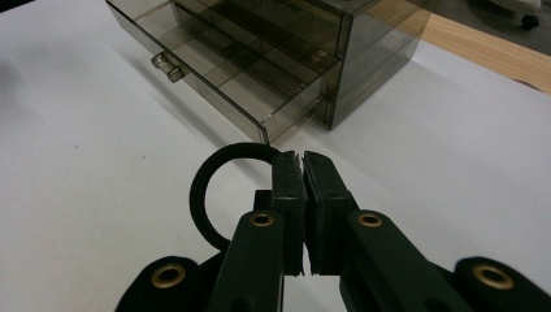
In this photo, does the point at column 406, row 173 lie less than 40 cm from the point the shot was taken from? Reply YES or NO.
YES

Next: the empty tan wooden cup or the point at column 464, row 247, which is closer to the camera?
no empty tan wooden cup visible

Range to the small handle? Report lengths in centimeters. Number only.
22.4

